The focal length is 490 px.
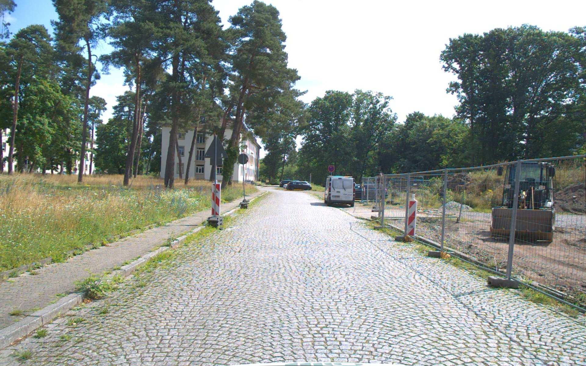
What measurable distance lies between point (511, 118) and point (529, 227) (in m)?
68.1

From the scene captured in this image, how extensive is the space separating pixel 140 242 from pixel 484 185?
93.5 feet

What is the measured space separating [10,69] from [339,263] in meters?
59.3

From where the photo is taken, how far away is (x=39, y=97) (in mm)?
69278

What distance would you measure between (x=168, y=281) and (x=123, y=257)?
2.23 m

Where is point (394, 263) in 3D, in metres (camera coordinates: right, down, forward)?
(1.86, 1.54, 9.48)

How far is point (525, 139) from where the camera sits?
76.9 m

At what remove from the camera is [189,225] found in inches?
615

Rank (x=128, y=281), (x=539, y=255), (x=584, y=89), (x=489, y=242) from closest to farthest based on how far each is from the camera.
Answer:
(x=128, y=281) → (x=539, y=255) → (x=489, y=242) → (x=584, y=89)

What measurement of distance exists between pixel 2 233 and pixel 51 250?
0.86m

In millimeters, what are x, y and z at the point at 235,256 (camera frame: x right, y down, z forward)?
(-1269, 1498, 10096)

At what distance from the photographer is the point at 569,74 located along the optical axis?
70.2m

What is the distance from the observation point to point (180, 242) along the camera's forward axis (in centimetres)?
1206

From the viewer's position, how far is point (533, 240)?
50.5 ft

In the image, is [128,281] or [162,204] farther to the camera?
[162,204]

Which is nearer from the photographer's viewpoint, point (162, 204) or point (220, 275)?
point (220, 275)

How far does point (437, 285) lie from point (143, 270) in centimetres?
492

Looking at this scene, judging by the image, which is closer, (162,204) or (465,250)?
(465,250)

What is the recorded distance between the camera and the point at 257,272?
8.21 meters

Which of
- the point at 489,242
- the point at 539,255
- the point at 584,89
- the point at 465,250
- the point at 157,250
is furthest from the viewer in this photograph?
the point at 584,89

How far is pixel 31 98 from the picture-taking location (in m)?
66.9

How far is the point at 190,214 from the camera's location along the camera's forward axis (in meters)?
19.8

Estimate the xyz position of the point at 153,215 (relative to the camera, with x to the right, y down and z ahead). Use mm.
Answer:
(-4576, 1076, 15630)
